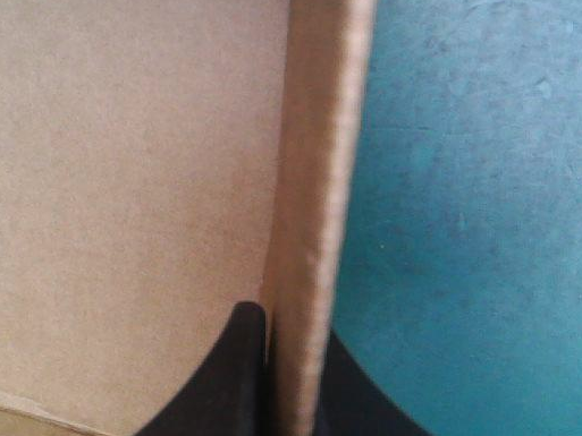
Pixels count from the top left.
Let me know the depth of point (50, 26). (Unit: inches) 6.7 inches
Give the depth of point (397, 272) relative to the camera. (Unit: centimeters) 17.3 centimeters
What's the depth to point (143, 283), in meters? 0.183 meters
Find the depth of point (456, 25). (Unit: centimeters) 15.5 centimeters
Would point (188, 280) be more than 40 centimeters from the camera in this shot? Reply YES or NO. NO
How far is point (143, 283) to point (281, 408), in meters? 0.102 meters
